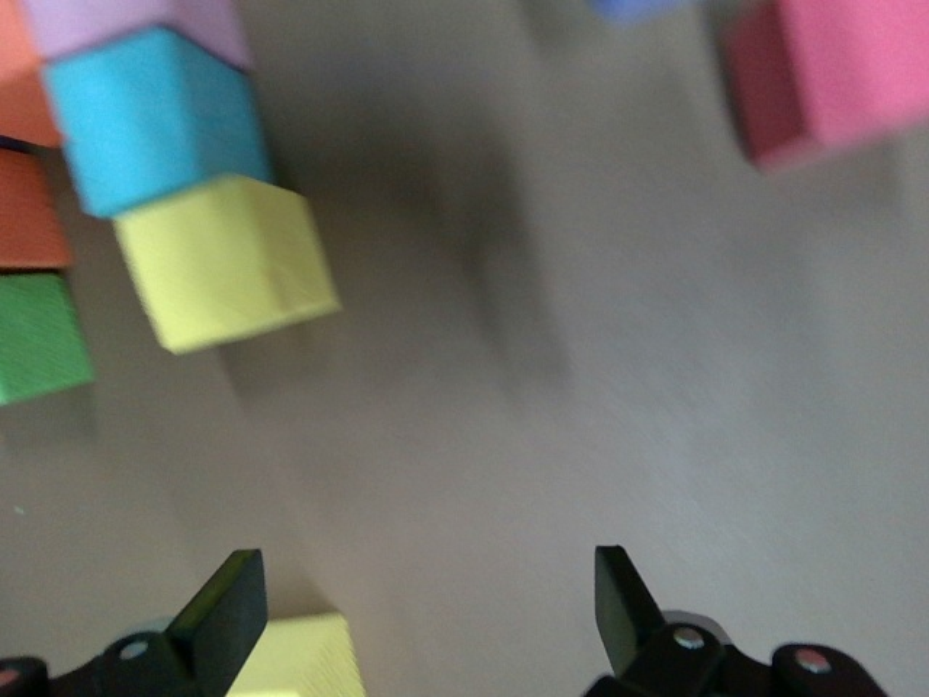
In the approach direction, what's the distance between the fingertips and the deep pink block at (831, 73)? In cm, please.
around 4cm

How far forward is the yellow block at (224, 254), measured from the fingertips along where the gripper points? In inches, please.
around 3in

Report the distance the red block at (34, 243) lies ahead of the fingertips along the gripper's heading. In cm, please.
around 14cm

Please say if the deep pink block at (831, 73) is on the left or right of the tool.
right

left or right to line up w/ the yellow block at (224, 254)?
left

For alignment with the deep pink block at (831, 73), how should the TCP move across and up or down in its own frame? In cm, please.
right by 14cm, up by 15cm

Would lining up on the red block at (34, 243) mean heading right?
no

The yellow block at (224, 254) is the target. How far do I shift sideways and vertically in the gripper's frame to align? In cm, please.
left by 9cm, up by 9cm

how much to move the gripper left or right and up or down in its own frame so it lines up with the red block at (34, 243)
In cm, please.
left by 21cm, up by 10cm

